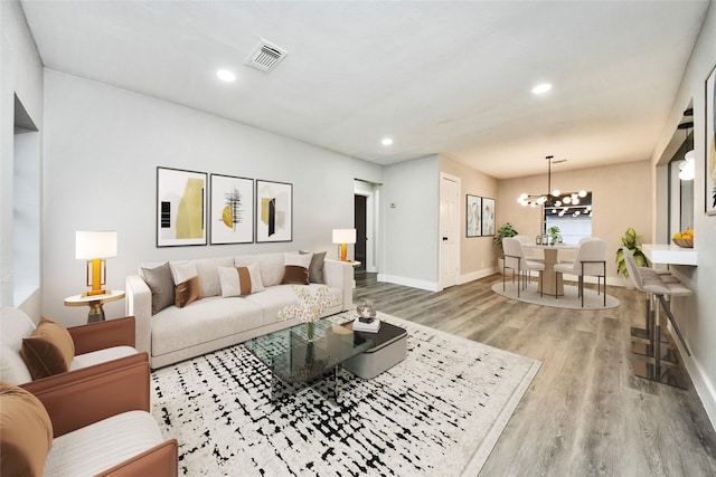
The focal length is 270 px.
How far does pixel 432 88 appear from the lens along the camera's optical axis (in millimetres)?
2836

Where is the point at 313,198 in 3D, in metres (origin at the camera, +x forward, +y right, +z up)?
(4.73, -0.78, 0.71)

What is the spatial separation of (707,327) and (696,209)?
1014 millimetres

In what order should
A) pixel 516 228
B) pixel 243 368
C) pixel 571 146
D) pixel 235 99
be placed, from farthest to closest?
pixel 516 228, pixel 571 146, pixel 235 99, pixel 243 368

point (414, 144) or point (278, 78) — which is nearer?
point (278, 78)

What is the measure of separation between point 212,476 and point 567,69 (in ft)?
13.1

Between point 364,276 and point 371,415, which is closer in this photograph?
point 371,415

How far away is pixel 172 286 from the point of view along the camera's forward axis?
2777 millimetres

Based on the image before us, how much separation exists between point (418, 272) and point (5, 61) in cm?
545

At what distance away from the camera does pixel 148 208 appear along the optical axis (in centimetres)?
305

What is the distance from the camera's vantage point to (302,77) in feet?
8.66

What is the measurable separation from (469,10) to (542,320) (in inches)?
144

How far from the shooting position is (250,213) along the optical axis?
3875 millimetres

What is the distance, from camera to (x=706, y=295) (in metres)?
1.93

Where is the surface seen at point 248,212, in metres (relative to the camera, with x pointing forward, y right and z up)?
(3.86, -1.57, 0.37)

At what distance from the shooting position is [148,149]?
3043 millimetres

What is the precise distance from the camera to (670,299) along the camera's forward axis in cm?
321

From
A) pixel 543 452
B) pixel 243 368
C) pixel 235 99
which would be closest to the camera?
pixel 543 452

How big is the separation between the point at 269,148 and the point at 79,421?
3673 mm

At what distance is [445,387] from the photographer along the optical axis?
2.09 meters

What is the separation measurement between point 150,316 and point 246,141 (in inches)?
102

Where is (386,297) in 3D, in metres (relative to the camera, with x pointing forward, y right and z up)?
(4.74, 0.50, -1.05)
